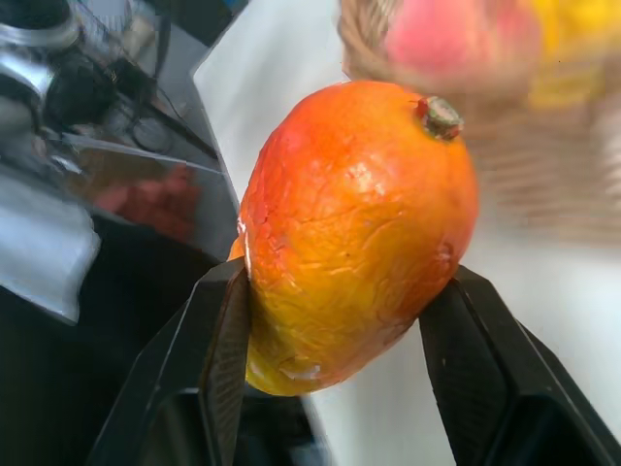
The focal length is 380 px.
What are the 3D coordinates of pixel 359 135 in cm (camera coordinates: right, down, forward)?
(1.0, -1.7, 6.7)

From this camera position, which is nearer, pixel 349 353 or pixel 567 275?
pixel 349 353

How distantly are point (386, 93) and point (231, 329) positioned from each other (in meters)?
0.053

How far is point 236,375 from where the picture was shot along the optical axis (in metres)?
0.073

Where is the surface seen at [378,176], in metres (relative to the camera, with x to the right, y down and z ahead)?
(0.012, -0.009, 0.064)

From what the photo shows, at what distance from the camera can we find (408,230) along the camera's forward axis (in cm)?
6.5

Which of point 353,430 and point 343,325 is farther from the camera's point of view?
point 353,430

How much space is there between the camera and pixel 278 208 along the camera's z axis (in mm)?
72

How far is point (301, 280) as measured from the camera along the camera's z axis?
0.071 meters

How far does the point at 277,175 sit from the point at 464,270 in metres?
0.044

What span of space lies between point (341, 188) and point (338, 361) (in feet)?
0.132

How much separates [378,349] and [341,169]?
42 millimetres

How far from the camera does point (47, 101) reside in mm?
294

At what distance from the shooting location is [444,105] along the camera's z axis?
7.0cm

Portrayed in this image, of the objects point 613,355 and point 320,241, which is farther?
point 613,355

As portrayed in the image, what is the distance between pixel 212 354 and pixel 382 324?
3.3cm

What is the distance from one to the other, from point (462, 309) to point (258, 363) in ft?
0.163

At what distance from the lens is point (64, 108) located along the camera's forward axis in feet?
1.011

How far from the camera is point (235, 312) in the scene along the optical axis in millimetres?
74

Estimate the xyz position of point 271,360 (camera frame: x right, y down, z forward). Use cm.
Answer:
(-0.8, 3.0, 8.9)

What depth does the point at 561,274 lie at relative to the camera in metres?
0.177
